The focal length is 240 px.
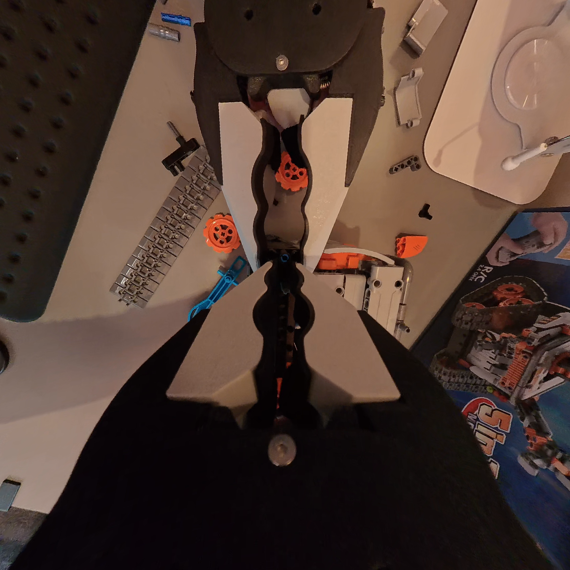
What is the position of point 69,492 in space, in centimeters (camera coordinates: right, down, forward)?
(-4.2, 4.0, 4.7)

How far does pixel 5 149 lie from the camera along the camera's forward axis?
0.20 metres

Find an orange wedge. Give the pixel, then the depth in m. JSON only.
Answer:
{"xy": [411, 245], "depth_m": 0.276}

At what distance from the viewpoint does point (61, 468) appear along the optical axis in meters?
0.30

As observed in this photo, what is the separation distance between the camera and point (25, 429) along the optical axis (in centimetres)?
28.4

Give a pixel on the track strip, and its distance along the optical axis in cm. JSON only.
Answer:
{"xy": [166, 231], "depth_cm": 25.1}

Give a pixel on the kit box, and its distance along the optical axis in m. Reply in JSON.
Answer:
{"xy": [508, 354], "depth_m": 0.225}

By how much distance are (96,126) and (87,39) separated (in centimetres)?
6.0

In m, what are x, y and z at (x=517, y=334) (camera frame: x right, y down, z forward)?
(0.222, 0.047, 0.228)

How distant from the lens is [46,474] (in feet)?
0.99

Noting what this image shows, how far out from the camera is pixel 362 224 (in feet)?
0.90

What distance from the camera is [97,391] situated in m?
0.28

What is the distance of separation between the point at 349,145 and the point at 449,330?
262mm

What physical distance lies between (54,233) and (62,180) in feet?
0.17

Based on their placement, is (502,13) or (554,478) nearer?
(554,478)

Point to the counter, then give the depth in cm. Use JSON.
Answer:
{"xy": [123, 354], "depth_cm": 27.8}

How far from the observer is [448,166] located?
10.54 inches

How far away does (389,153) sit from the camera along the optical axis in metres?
0.26

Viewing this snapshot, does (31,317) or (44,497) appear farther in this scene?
(44,497)

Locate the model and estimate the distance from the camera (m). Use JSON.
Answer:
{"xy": [370, 280], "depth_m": 0.169}

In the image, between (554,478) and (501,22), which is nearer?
(554,478)

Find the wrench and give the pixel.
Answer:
(219, 288)

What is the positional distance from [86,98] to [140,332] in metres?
0.23
